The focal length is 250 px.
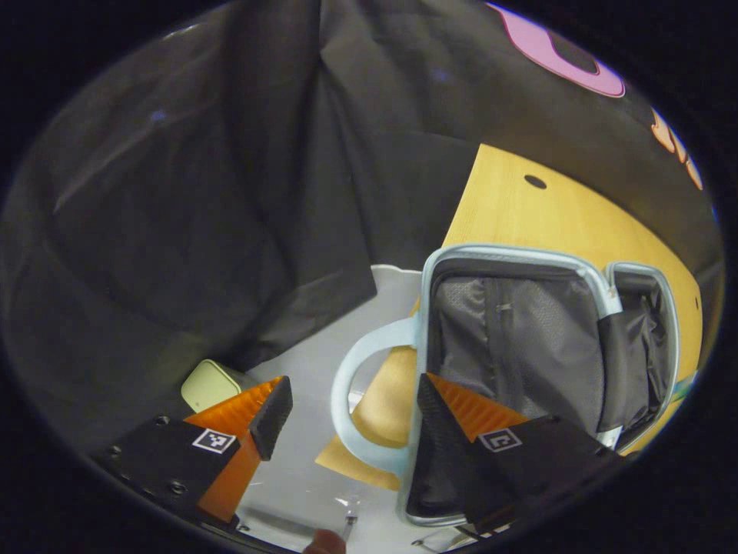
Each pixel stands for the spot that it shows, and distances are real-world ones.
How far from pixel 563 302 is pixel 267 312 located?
68.5 centimetres

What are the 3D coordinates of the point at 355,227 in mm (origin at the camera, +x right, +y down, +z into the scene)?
(-40, -173, 740)

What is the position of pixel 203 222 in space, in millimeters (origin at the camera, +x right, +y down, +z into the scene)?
(-288, -110, 351)

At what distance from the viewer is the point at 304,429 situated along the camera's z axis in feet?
2.204

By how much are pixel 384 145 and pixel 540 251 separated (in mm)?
557

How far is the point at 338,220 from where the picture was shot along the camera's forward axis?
68.0 cm

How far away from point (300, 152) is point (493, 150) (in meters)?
0.474

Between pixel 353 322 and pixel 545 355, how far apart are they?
0.781m

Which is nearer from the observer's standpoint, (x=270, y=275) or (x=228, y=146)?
(x=228, y=146)

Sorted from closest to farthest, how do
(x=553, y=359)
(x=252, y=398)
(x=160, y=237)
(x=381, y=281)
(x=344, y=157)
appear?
(x=252, y=398) < (x=553, y=359) < (x=160, y=237) < (x=344, y=157) < (x=381, y=281)

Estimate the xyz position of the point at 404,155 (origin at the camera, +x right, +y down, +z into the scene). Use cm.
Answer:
(10.4, -38.6, 60.6)

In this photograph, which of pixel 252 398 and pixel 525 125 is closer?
pixel 252 398

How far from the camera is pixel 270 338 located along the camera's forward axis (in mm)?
740

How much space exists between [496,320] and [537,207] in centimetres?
32.3

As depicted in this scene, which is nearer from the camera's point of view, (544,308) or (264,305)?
(544,308)

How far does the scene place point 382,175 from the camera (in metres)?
0.679

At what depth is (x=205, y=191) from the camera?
32.4 centimetres

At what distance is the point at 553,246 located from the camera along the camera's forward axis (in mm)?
311

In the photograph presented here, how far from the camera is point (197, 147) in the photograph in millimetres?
261

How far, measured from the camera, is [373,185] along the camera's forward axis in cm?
71.1

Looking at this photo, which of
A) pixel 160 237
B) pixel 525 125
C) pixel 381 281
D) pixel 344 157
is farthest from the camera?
pixel 381 281

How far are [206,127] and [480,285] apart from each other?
0.453 metres

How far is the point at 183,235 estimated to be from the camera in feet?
1.065
